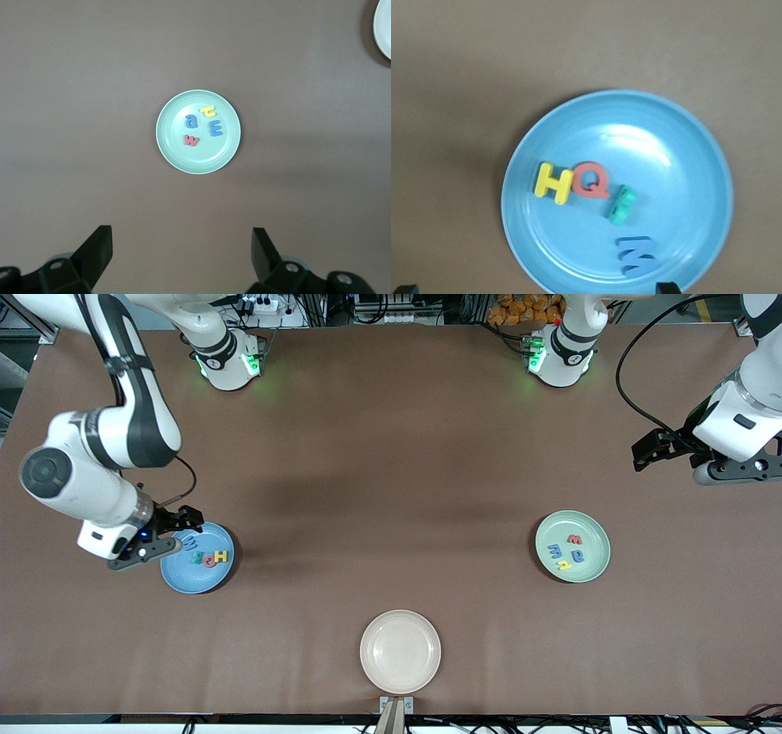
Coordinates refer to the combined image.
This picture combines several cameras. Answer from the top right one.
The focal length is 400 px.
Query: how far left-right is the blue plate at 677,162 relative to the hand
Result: Right 11.2 centimeters.
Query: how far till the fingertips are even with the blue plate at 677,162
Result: Roughly 19.5 centimeters.
